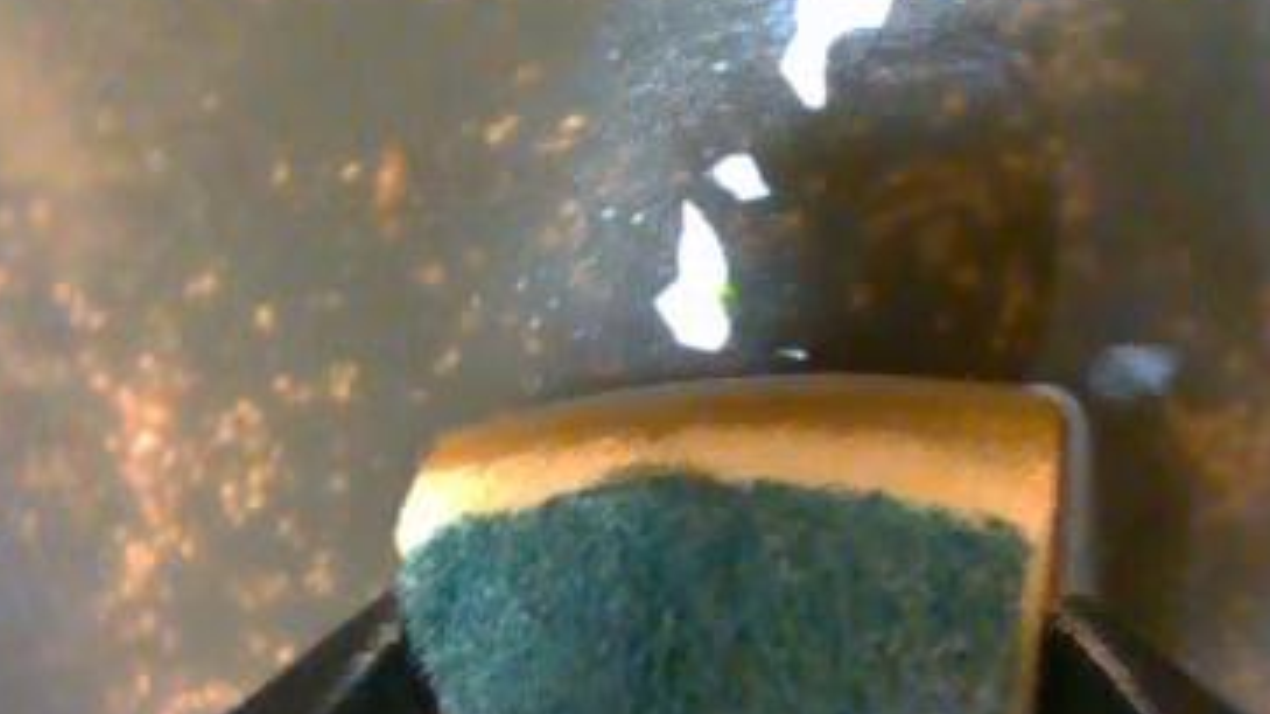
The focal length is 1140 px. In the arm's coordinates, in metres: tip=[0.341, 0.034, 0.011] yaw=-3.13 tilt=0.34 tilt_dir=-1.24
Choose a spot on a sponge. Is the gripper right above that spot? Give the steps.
Sponge: at (739, 642)
Spot straight below the gripper: (728, 653)
Error right in the picture ≈ 0.002 m
Error up in the picture ≈ 0.006 m
Picture right, in the arm's axes = (cos(yaw), sin(yaw)) = (cos(-3.13), sin(-3.13)) = (-1.000, -0.012)
Picture up, in the arm's axes = (-sin(yaw), cos(yaw)) = (0.012, -1.000)
Move = error right × picture right + error up × picture up = 0.002 × (-1.000, -0.012) + 0.006 × (0.012, -1.000) = (-0.002, -0.006) m
Goal = tip + move = (0.341, 0.034) + (-0.002, -0.006) = (0.339, 0.028) m
Distance to move = √((-0.002)² + (-0.006)²) = 0.006 m
Lined up (within 0.02 m)? 0.006 < 0.02, so yes
